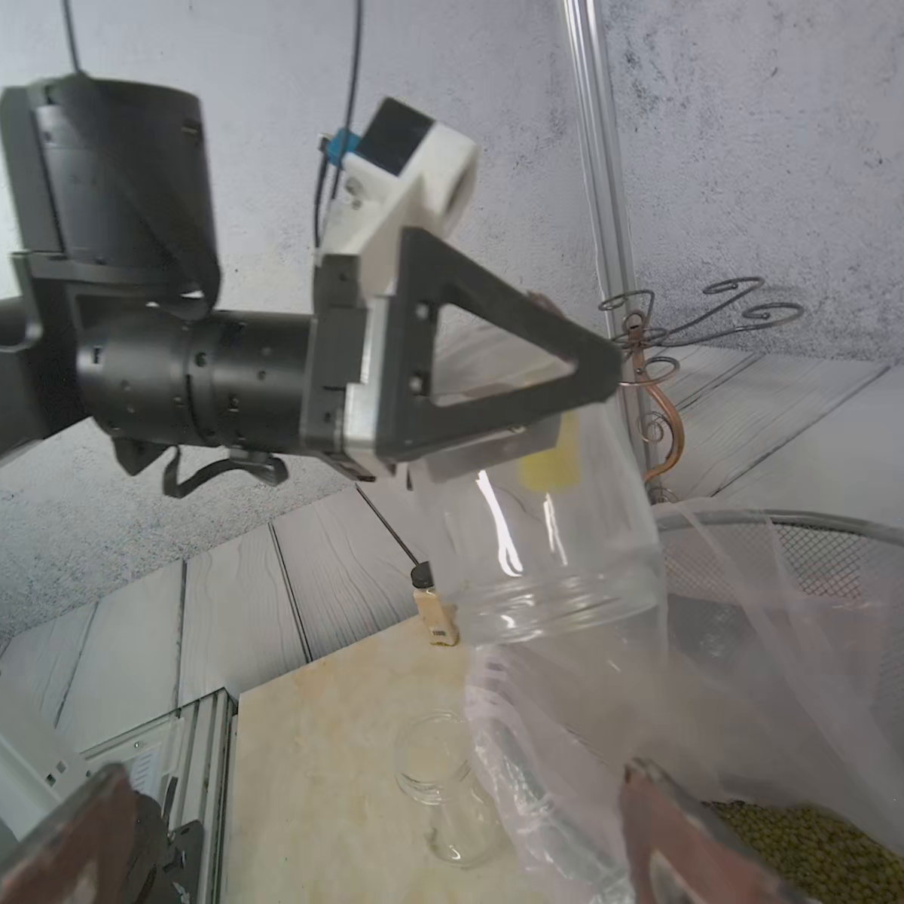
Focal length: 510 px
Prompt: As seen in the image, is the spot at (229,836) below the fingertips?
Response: yes

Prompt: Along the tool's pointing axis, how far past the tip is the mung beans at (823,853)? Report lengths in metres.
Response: 0.126 m

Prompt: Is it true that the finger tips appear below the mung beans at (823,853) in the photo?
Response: no

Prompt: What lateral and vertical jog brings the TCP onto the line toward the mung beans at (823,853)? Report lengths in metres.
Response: 0.278 m right, 0.249 m down

